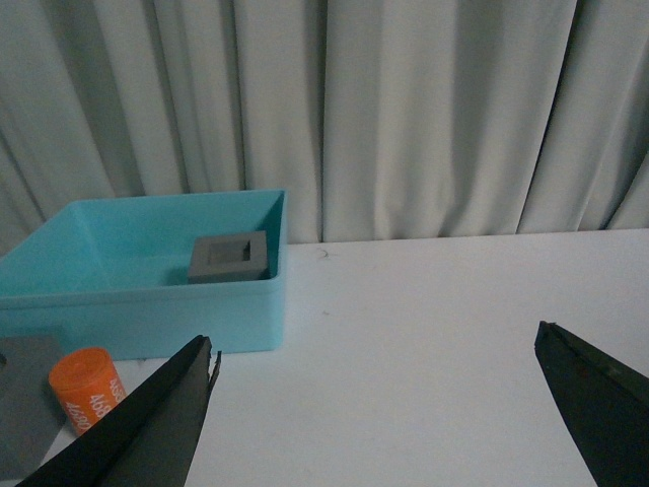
Q1. Along the direction of approach, how far does the orange cylinder at 84,379 lie ahead of the tips?
[A] 0.152 m
[B] 0.072 m
[C] 0.105 m
[D] 0.220 m
A1. A

Q2. Along the hand's up/down axis, how far is the orange cylinder at 84,379 from the gripper's pointing line?
[A] down by 0.186 m
[B] up by 0.186 m
A2. A

Q3. Relative to the TCP, is the orange cylinder at 84,379 off to the right?
[A] No
[B] Yes
A3. A

